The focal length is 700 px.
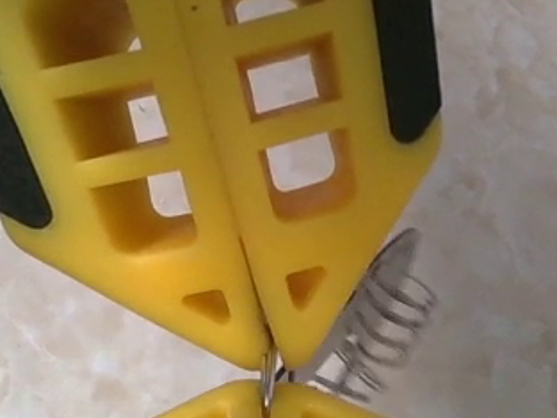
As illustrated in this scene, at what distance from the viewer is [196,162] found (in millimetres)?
78

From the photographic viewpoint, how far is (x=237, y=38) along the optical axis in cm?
7.2

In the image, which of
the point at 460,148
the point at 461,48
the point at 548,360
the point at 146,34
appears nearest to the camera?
the point at 146,34

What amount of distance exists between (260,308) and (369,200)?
0.020m

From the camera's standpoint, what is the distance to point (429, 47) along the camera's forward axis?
7.4cm

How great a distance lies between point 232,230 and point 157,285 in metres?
0.012

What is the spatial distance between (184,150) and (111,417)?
0.842 feet

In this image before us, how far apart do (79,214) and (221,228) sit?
0.053 ft

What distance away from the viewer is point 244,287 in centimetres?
8.7

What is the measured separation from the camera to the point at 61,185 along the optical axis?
7.8cm

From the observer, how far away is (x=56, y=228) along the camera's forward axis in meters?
0.080

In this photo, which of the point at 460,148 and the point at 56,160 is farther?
the point at 460,148

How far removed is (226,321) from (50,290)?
26.8cm

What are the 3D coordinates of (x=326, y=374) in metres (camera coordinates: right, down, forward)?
(0.022, 0.075, 0.327)

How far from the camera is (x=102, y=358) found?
320 mm

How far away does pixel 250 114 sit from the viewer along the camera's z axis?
0.077 meters

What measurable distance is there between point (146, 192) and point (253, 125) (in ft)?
0.076

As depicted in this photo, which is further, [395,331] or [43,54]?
[395,331]

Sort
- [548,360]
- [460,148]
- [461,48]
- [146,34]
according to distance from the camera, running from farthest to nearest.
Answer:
1. [461,48]
2. [460,148]
3. [548,360]
4. [146,34]

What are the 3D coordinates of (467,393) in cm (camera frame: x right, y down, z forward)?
(8.6, 8.4, 32.9)

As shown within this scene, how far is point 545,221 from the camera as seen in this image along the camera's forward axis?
1.267 ft

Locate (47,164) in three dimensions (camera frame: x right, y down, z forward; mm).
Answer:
(-25, -5, 76)

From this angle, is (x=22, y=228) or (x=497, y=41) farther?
(x=497, y=41)
